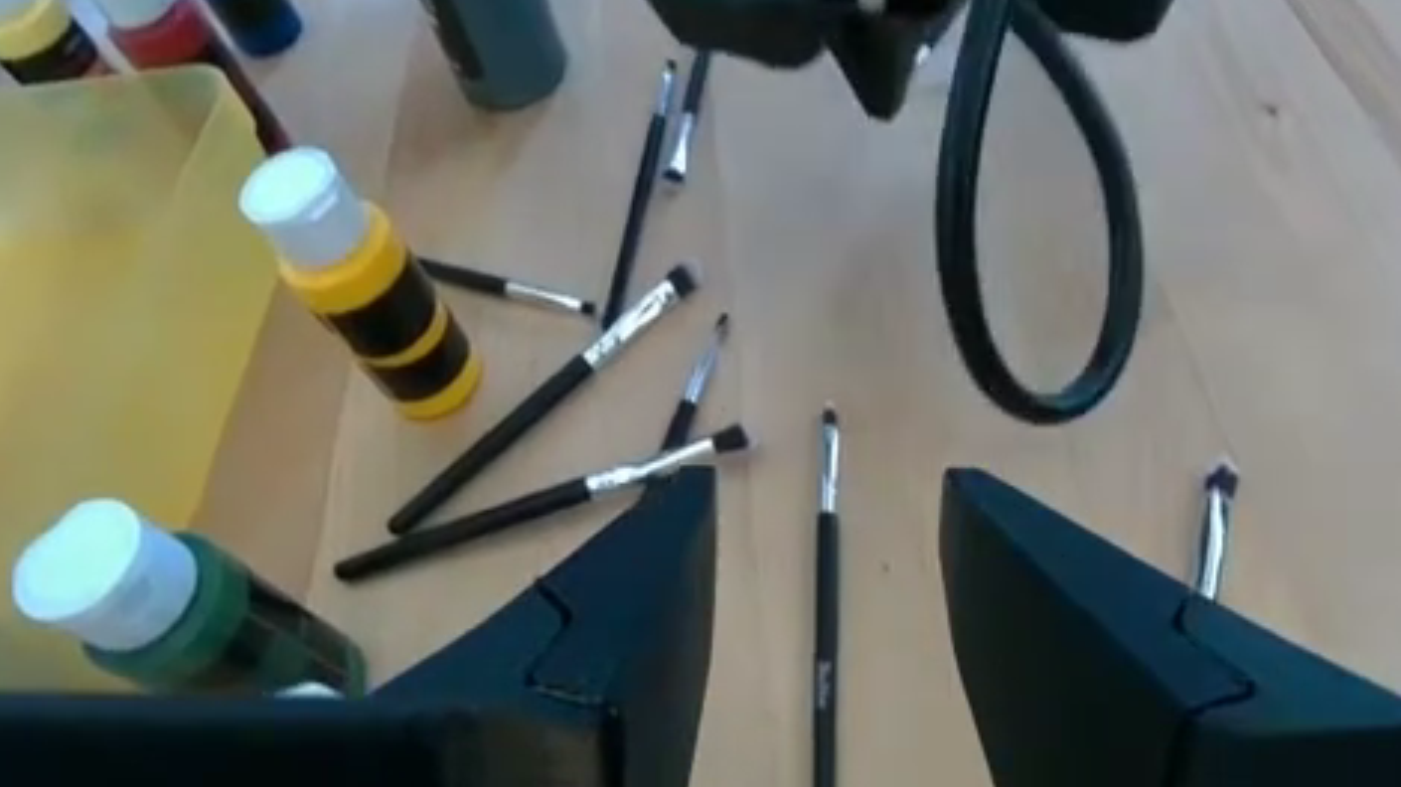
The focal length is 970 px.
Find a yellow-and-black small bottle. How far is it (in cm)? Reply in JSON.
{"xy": [359, 281], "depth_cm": 27.4}
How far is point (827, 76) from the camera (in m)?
0.401
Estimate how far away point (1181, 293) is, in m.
0.314
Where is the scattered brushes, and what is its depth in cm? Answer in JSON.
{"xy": [570, 490], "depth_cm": 29.5}
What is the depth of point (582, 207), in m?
0.378
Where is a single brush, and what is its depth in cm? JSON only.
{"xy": [824, 552], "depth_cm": 27.6}
